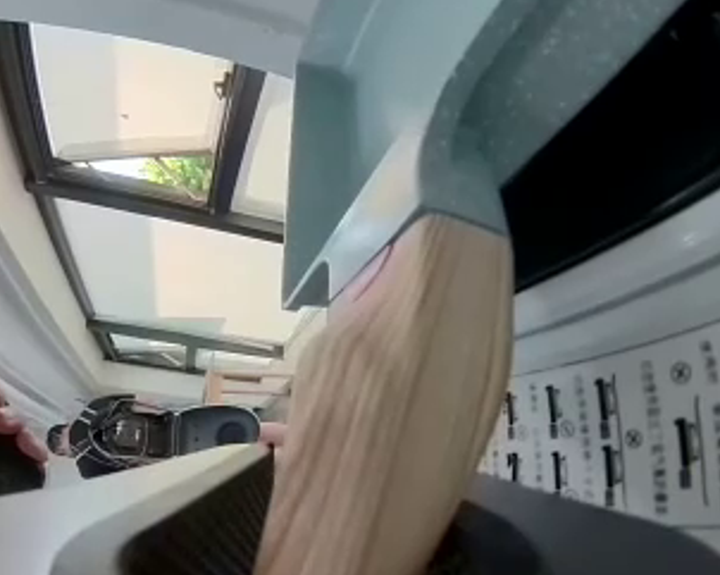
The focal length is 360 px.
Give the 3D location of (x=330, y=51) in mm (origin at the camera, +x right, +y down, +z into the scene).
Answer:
(-15, -144, 195)

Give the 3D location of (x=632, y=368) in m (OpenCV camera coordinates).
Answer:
(0.065, 0.019, 0.076)

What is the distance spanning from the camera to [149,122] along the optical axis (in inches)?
48.97

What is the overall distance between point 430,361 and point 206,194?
5.428 ft

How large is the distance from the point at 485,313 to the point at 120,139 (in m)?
1.71

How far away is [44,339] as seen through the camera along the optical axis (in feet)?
6.66

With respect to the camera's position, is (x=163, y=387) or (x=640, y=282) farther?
(x=163, y=387)

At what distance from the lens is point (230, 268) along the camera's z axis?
203.3 centimetres

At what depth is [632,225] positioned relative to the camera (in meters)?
0.08

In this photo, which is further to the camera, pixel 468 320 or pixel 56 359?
pixel 56 359

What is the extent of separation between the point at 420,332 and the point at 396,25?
0.17 metres

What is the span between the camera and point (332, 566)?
55 millimetres

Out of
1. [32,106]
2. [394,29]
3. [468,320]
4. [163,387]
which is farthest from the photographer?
[163,387]

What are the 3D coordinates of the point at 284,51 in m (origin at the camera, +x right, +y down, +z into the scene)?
(-0.156, -0.523, 0.696)

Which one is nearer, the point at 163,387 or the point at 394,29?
the point at 394,29

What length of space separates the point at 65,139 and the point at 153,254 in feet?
2.67

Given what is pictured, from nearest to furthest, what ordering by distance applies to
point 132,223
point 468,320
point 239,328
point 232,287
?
point 468,320 < point 132,223 < point 232,287 < point 239,328

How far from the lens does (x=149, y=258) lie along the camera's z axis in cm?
188.3

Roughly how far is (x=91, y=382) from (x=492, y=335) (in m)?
4.06

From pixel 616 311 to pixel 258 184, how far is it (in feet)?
5.12

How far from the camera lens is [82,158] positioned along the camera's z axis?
4.147 ft

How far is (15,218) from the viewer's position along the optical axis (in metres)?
1.15

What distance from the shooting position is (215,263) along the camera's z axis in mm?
1981
